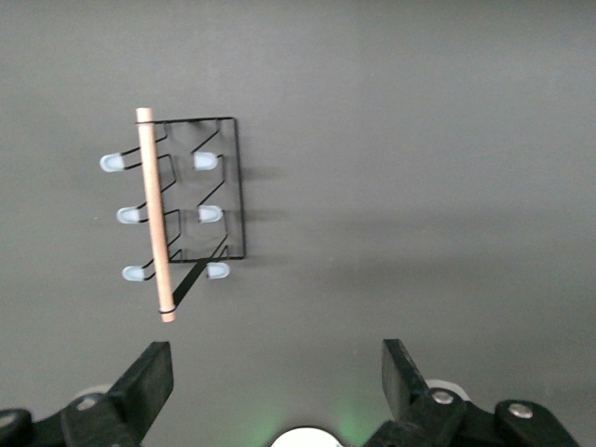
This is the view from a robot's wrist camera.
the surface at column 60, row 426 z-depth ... 10 cm.
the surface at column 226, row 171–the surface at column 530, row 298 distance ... 56 cm.
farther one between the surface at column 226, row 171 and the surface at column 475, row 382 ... The surface at column 475, row 382.
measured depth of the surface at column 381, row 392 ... 67 cm.
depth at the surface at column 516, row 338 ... 64 cm.
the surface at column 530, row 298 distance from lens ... 62 cm.
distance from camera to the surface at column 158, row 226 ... 41 cm.
